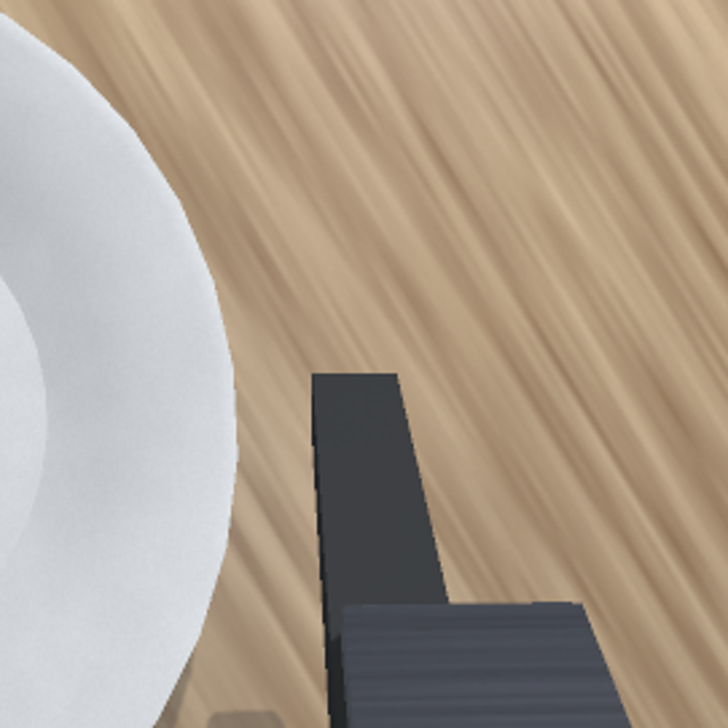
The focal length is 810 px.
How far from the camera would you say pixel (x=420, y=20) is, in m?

0.167 meters

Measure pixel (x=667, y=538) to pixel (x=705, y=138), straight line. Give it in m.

0.085 meters

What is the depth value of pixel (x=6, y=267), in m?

0.156 meters

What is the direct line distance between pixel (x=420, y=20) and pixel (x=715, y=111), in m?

0.066 meters

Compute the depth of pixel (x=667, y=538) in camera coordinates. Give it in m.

0.179 meters

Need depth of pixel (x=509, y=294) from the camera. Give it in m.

0.173 meters

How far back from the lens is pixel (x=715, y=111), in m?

0.175 meters

